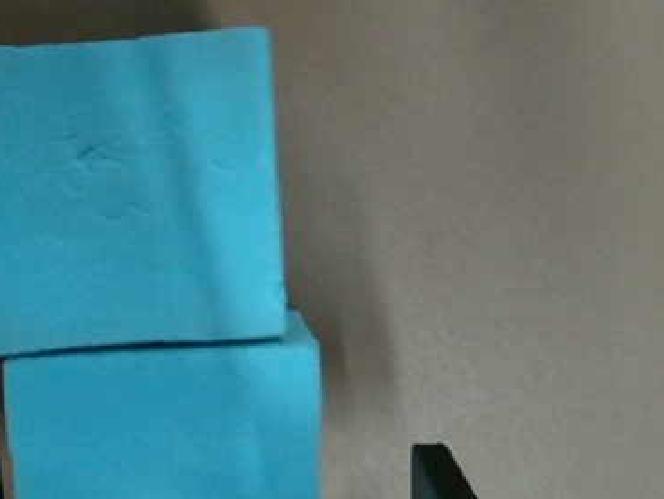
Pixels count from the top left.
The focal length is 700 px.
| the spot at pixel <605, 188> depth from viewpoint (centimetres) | 20.1 |
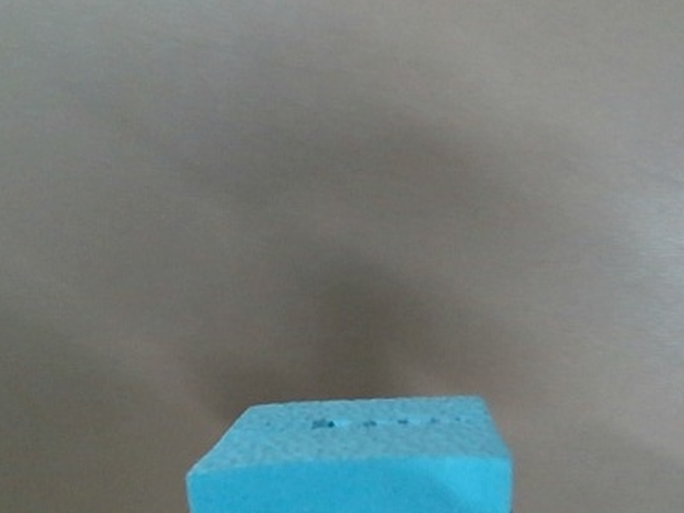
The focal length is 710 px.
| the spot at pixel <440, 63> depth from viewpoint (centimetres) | 25.4 |
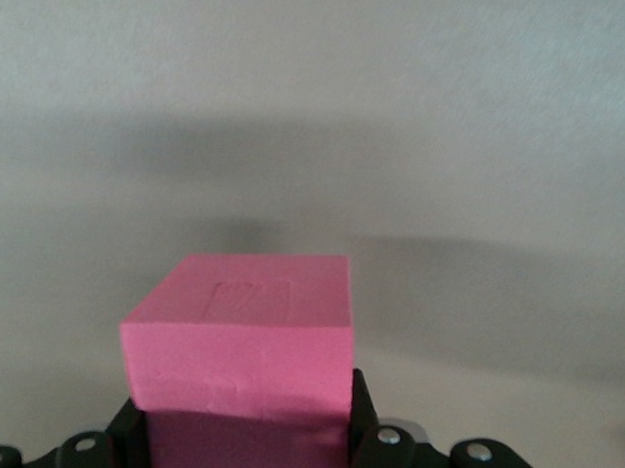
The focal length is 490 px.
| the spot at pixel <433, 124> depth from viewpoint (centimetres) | 23.7 |
